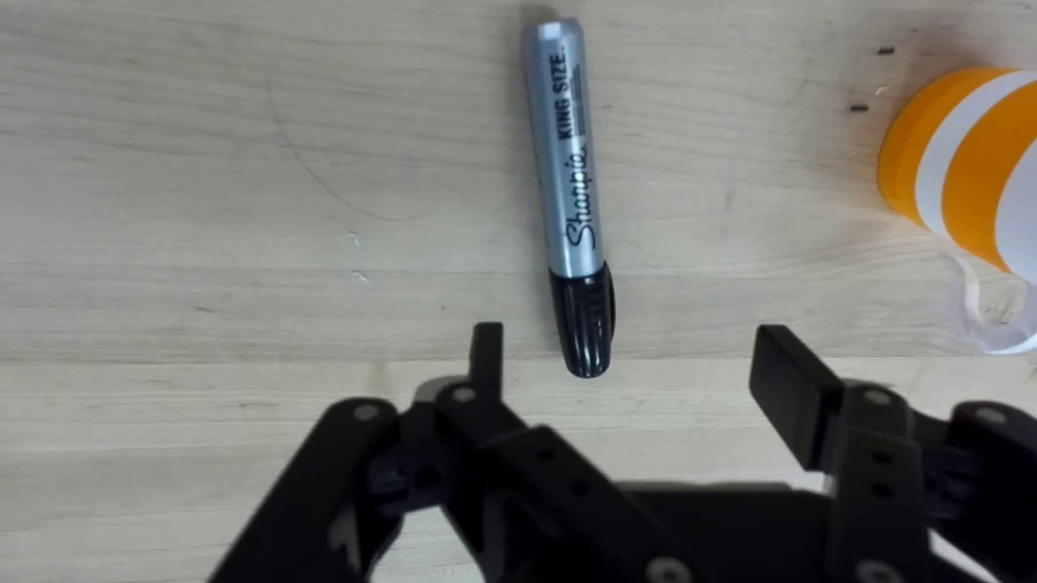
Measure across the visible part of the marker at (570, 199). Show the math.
Physical span ≈ 2.0 cm
Edge pixels: (541, 203), (596, 196)
Span in pixels = √((596 − 541)² + (203 − 196)²) = 55 px
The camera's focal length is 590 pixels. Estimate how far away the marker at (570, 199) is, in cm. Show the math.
Distance from the camera = focal length × physical span ÷ span in pixels = 590 × 2.0 ÷ 55 = 21.5 cm
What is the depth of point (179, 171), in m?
0.205
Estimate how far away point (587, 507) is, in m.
0.082
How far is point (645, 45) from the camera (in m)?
0.213
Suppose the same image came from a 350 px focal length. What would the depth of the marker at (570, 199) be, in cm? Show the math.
Distance from the camera = focal length × physical span ÷ span in pixels = 350 × 2.0 ÷ 55 = 12.7 cm
